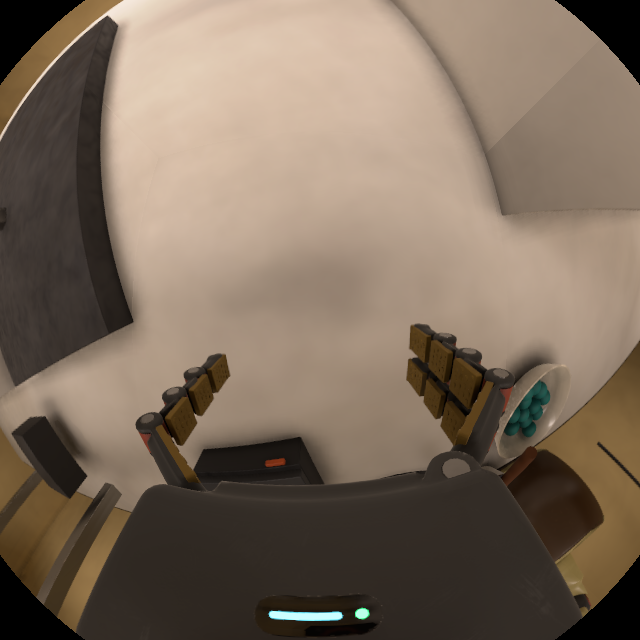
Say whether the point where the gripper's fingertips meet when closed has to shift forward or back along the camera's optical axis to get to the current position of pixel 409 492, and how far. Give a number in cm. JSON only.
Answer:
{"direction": "back", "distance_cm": 12.7}

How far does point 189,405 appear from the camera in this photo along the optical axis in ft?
0.352

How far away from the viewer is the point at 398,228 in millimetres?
223

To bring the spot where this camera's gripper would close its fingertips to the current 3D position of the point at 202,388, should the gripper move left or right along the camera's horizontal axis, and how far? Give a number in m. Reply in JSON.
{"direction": "left", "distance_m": 0.067}

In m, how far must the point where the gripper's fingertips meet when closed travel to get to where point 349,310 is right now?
0.093

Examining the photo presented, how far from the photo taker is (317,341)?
254 millimetres

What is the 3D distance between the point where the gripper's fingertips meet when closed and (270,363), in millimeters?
109

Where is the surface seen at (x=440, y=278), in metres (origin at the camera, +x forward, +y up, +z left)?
(0.237, 0.046, -0.132)

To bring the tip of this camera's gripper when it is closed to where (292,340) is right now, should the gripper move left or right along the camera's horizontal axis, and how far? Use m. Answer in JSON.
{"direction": "left", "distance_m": 0.028}

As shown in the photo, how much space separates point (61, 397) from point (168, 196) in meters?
0.512

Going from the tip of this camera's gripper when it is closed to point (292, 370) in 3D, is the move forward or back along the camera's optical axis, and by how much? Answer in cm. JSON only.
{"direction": "forward", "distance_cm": 9.6}

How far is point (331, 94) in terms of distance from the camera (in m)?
0.178

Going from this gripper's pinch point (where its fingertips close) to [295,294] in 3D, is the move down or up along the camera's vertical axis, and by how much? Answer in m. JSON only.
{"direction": "up", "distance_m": 0.054}

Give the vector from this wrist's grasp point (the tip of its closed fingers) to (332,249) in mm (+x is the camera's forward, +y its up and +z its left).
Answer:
(61, 98, -14)

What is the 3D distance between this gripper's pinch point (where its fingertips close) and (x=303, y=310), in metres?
0.088

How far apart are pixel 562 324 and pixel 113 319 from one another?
658 millimetres

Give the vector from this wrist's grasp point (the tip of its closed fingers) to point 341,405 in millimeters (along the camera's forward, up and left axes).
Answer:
(111, -75, -28)

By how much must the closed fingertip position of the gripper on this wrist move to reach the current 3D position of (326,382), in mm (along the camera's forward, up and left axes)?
(101, -43, -9)

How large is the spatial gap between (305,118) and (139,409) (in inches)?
17.68

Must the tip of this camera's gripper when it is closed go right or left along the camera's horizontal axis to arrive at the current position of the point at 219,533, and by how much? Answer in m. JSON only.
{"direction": "left", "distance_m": 0.018}
